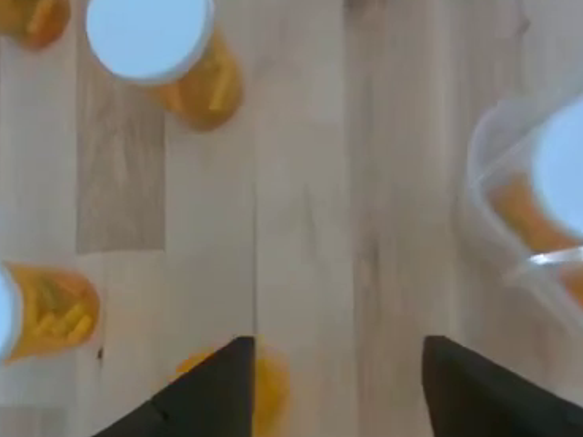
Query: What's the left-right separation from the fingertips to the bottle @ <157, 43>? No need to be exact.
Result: Left by 6 centimeters
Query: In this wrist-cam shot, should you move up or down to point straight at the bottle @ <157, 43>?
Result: Up
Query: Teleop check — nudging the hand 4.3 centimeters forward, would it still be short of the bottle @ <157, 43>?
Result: Yes
